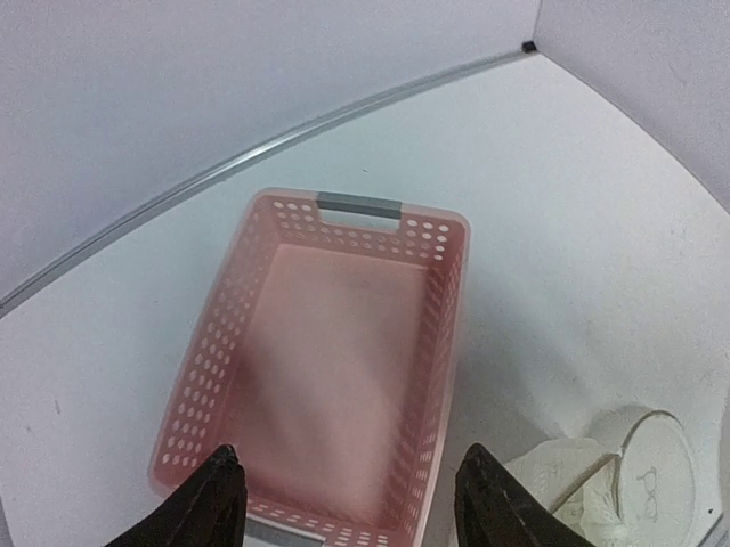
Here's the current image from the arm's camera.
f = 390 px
Query: Relative to my fingertips, how far to the side is the pink basket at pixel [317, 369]?
Result: 0.035 m to the left
Query: In this picture, how far from the camera is the pink basket?
Result: approx. 0.362 m
